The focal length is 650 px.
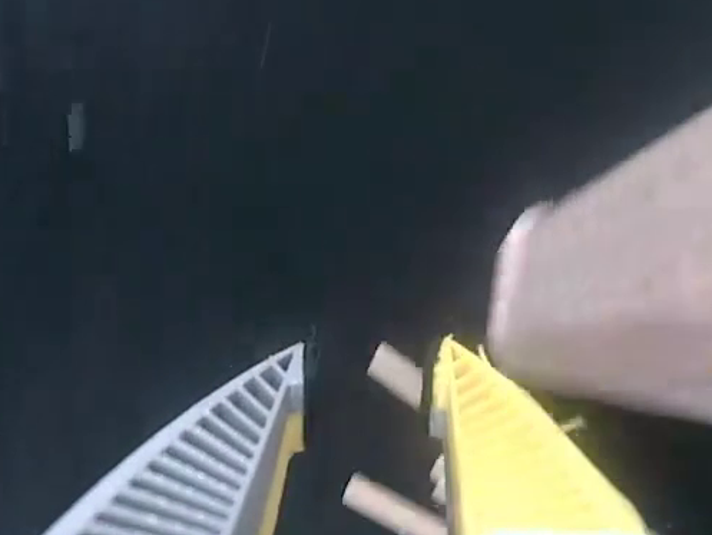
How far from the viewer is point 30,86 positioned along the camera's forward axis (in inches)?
9.75

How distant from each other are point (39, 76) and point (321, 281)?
0.132 m

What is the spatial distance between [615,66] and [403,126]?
10.3 centimetres

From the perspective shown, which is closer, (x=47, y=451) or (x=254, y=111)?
(x=47, y=451)

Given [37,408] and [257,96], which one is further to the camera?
[257,96]

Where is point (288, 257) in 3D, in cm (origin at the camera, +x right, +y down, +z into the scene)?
(-2.6, -0.4, 25.3)

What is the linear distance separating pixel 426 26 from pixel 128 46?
0.402 ft

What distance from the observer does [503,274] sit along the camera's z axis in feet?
0.859

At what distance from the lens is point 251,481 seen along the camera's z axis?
0.094m

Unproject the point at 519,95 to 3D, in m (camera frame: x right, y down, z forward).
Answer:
(0.071, -0.075, 0.278)

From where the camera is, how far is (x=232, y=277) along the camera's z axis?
249 millimetres

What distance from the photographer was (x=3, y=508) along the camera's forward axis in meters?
0.229

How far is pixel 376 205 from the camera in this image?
0.858 ft

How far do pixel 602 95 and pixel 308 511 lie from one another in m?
0.212

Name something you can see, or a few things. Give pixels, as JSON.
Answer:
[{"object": "basket", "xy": [678, 296]}]

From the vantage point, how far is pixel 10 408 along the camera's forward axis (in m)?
0.233

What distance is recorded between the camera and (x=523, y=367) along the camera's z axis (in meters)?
0.245

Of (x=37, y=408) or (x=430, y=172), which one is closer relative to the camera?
(x=37, y=408)
